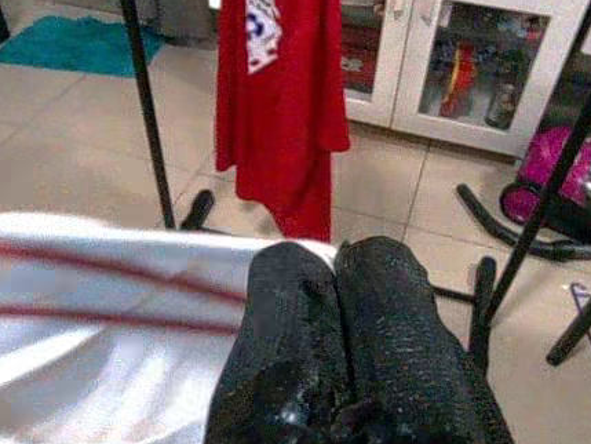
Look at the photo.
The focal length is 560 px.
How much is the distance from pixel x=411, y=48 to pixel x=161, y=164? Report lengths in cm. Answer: 64.0 cm
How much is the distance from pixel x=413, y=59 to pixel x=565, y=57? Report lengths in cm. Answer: 32.1 cm
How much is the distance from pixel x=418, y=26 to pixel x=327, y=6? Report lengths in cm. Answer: 70.0 cm
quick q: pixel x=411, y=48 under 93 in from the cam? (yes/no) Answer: Yes
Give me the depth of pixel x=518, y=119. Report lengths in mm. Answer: 1293 mm
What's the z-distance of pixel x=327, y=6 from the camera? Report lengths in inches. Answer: 23.7 in
